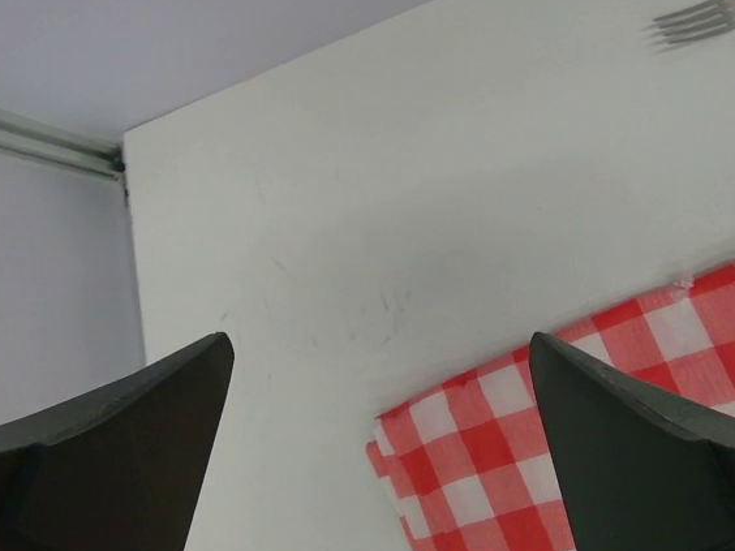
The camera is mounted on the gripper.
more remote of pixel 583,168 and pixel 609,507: pixel 583,168
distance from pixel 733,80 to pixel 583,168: 99 millimetres
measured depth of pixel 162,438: 106 millimetres
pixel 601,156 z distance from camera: 338 millimetres
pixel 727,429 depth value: 76 millimetres
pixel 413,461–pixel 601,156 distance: 249 millimetres
